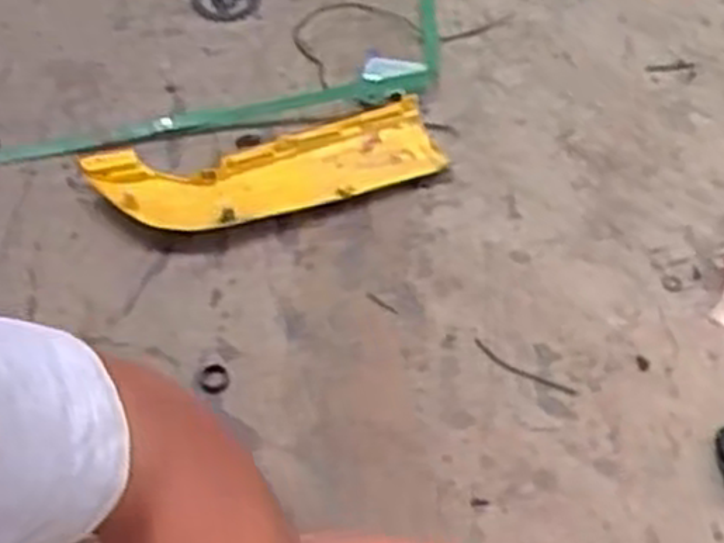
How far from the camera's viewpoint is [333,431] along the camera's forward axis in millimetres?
1023

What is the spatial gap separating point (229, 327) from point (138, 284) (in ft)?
0.36

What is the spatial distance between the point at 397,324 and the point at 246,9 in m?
0.45

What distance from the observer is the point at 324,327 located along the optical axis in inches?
42.94

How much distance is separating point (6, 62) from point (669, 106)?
30.77 inches

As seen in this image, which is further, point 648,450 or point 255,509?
point 648,450

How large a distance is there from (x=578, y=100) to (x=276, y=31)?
36.9 centimetres

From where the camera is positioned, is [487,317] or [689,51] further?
[689,51]

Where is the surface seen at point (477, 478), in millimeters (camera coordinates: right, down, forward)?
(108, 193, 1007)

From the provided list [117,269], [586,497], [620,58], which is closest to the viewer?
[586,497]

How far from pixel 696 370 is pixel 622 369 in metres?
0.08

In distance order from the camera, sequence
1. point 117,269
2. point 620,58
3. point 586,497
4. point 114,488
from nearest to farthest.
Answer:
1. point 114,488
2. point 586,497
3. point 117,269
4. point 620,58

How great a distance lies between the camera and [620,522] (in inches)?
38.86

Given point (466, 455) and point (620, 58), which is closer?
point (466, 455)

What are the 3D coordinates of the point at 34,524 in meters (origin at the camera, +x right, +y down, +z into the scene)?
(-0.111, 0.086, 0.368)

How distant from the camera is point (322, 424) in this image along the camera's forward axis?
3.370 ft

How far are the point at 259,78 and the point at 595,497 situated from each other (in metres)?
0.62

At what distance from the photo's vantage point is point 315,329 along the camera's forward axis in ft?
3.57

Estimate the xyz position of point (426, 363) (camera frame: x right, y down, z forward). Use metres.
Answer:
(0.064, 0.091, 1.071)

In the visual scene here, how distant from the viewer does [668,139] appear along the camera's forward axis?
4.126ft

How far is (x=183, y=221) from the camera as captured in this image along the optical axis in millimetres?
1123

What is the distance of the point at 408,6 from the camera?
4.298 feet

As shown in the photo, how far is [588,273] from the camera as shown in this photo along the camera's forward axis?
1144mm
